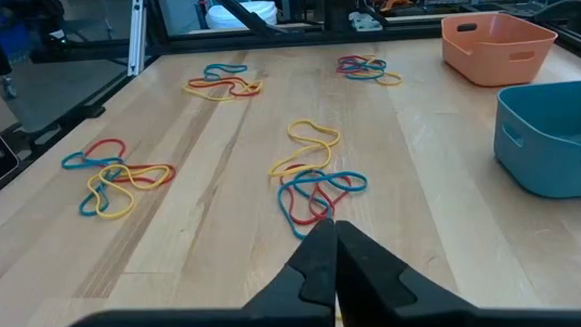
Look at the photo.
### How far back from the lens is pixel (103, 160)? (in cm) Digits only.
39.4

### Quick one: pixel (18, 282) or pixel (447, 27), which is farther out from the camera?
pixel (447, 27)

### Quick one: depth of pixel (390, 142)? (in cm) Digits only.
36.9

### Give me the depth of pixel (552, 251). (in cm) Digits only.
23.2

